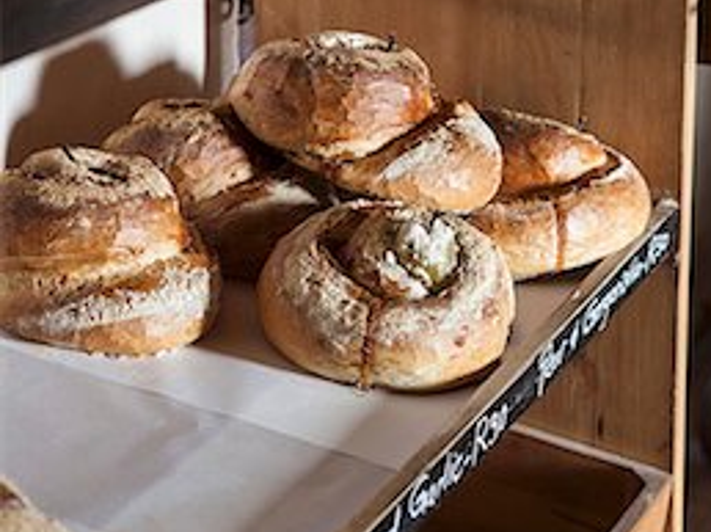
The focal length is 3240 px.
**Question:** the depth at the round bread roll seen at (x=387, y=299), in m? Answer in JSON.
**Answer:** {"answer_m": 2.223}

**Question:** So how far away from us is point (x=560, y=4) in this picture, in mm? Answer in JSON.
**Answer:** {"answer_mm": 2620}

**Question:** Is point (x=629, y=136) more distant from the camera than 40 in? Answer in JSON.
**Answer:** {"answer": true}

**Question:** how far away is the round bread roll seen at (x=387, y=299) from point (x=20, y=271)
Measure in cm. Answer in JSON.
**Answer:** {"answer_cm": 25.2}

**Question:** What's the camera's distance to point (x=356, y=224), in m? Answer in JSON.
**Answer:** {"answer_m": 2.285}

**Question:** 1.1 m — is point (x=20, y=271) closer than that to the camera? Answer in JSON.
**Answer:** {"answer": false}

